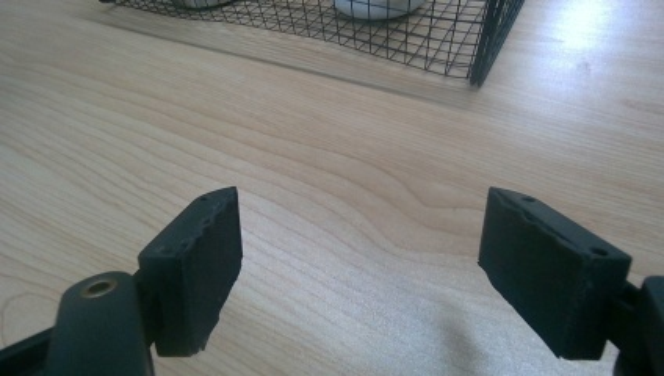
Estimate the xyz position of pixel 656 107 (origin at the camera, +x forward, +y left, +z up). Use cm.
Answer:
(17.8, -17.1, 4.2)

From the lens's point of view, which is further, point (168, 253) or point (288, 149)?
point (288, 149)

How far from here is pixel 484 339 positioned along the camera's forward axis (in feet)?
0.402

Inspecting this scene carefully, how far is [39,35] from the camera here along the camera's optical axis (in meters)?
0.321

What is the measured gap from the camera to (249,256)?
151 mm

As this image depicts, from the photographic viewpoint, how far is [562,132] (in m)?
0.175

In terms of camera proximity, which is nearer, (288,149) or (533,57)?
(288,149)

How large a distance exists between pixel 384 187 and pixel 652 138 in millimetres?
134

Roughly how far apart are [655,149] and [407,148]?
11.6 cm

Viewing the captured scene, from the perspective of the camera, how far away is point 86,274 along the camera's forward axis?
0.501 feet

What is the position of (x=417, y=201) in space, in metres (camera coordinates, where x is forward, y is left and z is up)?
(0.160, -0.040, -0.006)

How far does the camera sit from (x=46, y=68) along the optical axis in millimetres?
280

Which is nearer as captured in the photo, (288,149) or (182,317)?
(182,317)

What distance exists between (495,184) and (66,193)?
0.226 metres

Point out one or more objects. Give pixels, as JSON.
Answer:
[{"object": "wire basket", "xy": [406, 43]}]

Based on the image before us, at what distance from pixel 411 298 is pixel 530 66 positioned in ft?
0.554

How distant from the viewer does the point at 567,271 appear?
0.221ft

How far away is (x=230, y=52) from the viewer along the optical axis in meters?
0.260
